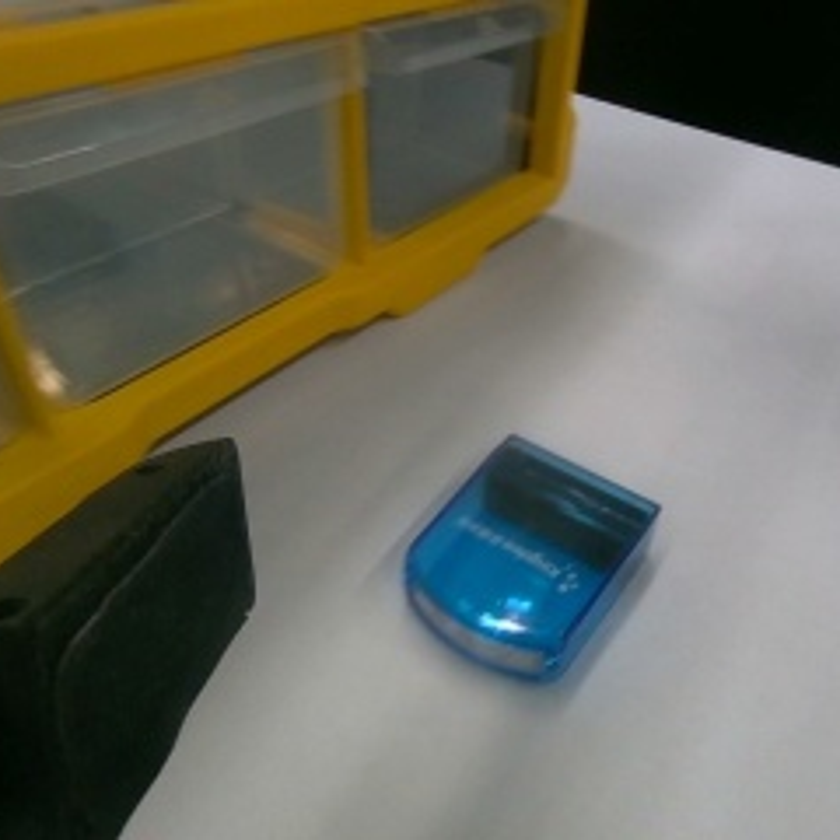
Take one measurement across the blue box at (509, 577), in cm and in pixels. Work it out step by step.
Physical size ≈ 6.0 cm
Endpoints: (462, 649), (581, 471)
Apparent size = √((581 − 462)² + (649 − 471)²) = 214 px
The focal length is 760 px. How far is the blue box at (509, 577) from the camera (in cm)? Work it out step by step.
Depth = focal length × physical size ÷ apparent size = 760 × 6.0 ÷ 214 = 21.3 cm
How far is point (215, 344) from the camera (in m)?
0.242
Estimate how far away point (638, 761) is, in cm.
17.9
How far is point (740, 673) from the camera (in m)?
0.200
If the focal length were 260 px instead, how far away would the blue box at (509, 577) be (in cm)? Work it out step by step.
Depth = focal length × physical size ÷ apparent size = 260 × 6.0 ÷ 214 = 7.3 cm
